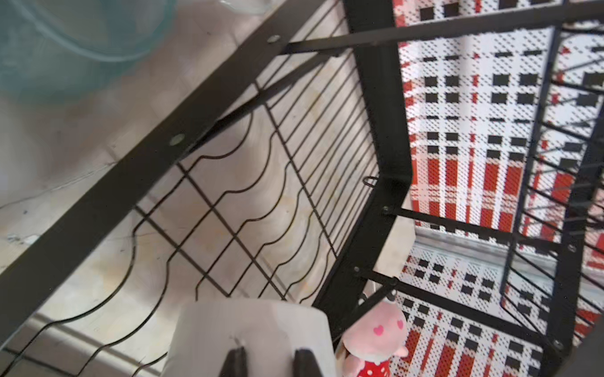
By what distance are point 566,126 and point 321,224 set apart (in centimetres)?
40.7

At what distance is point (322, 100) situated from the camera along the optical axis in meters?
0.326

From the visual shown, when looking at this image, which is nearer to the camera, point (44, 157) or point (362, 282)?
point (44, 157)

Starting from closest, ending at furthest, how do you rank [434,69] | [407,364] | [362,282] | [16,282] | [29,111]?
[16,282], [29,111], [362,282], [434,69], [407,364]

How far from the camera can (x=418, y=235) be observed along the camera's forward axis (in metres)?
0.835

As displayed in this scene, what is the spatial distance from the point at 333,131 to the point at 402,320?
0.315 m

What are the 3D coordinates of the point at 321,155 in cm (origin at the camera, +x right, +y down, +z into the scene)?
(2.0, -3.4, 34.1)

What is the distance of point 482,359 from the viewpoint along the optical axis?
0.631m

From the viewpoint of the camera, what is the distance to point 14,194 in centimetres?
14.1

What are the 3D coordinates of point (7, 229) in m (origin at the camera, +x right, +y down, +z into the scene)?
(-0.155, 0.020, 0.140)

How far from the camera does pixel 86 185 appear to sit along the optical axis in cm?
16.8

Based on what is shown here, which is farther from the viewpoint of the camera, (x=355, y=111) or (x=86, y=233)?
(x=355, y=111)

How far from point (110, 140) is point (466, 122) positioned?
0.578 metres

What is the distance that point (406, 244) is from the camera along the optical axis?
28.97 inches

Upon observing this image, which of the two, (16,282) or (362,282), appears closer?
(16,282)

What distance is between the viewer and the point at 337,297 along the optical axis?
1.221 feet

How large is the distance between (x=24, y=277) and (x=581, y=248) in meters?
0.434

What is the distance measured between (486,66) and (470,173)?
21.2 centimetres

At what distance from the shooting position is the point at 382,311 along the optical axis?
1.580 ft

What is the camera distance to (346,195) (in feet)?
1.329

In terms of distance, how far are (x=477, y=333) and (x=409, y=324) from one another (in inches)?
5.08

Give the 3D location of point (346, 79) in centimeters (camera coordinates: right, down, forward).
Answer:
(4.8, -11.5, 35.1)

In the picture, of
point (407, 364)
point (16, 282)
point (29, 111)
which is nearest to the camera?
point (16, 282)
